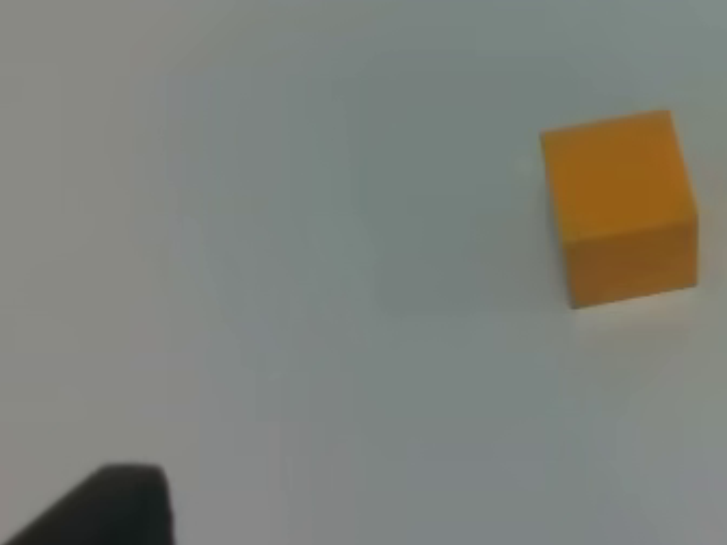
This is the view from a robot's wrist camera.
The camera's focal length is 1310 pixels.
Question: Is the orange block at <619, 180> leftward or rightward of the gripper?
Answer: Confirmed: right.

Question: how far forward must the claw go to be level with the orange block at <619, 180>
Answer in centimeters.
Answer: The orange block at <619, 180> is 22.9 centimeters ahead.

